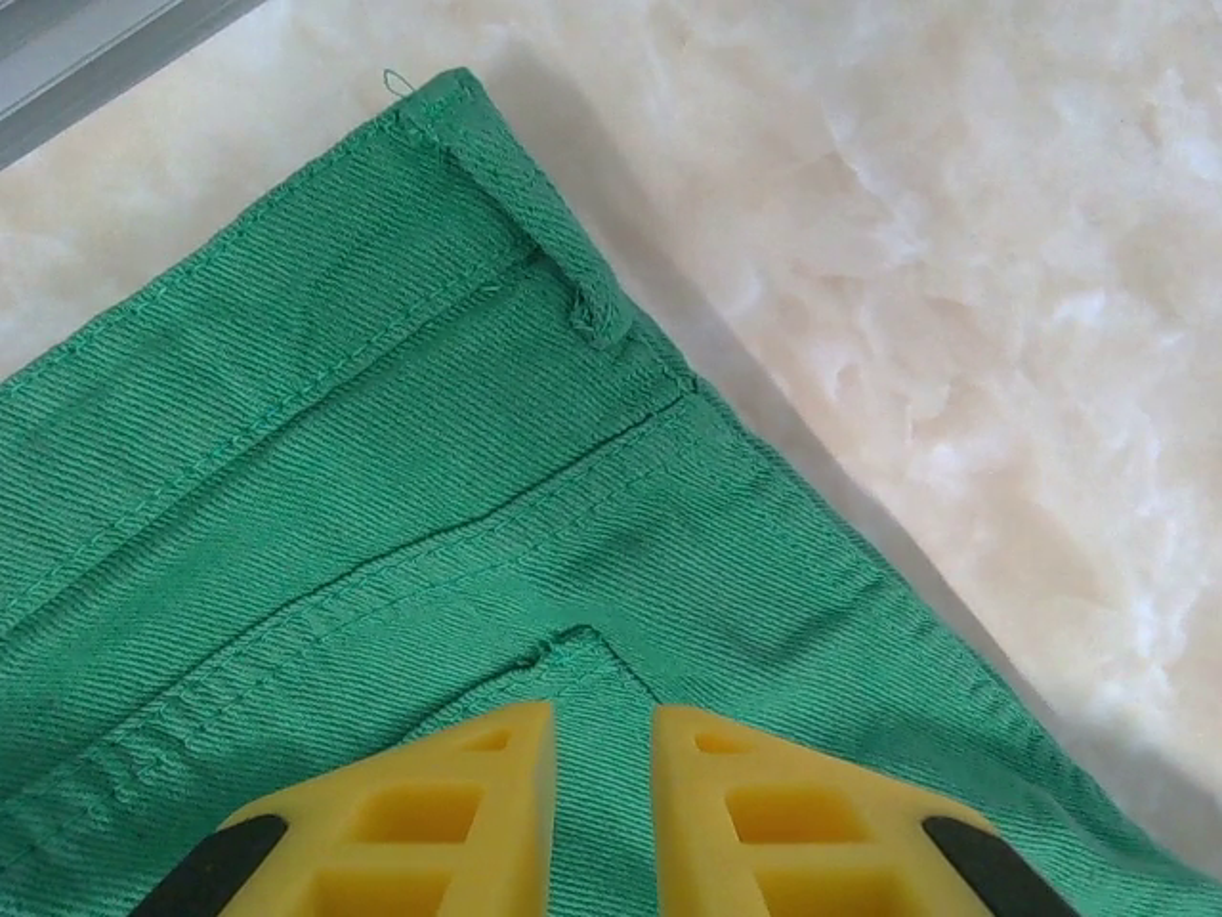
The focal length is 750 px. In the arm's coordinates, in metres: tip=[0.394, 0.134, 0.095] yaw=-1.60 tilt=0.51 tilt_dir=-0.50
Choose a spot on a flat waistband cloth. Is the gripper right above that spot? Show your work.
Flat waistband cloth: pixel (382, 478)
Spot straight below the gripper: (524, 624)
Error right in the picture ≈ -0.029 m
Error up in the picture ≈ 0.031 m
Picture right, in the arm's axes = (cos(yaw), sin(yaw)) = (cos(-1.60), sin(-1.60)) = (-0.029, -1.000)
Picture up, in the arm's axes = (-sin(yaw), cos(yaw)) = (1.000, -0.029)
Move = error right × picture right + error up × picture up = -0.029 × (-0.029, -1.000) + 0.031 × (1.000, -0.029) = (0.032, 0.028) m
Goal = tip + move = (0.394, 0.134) + (0.032, 0.028) = (0.426, 0.162) m
Distance to move = √(0.032² + 0.028²) = 0.043 m
Lined up (within 0.02 m)? 0.043 ≥ 0.02, so no
